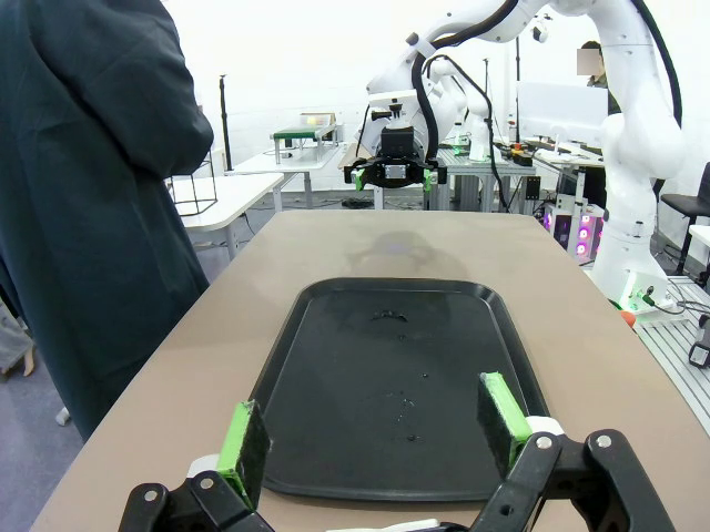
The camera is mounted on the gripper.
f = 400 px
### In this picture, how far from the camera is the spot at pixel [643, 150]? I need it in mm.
Looks like 552 millimeters.

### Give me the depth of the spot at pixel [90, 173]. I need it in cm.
I'd estimate 40.7 centimeters.

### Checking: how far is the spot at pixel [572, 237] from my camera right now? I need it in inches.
That's 95.7 inches.

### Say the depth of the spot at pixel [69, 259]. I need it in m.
The depth is 0.411 meters.

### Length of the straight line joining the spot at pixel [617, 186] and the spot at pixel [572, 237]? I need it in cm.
I get 200.7 centimeters.

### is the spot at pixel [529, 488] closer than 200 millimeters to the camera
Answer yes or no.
Yes.

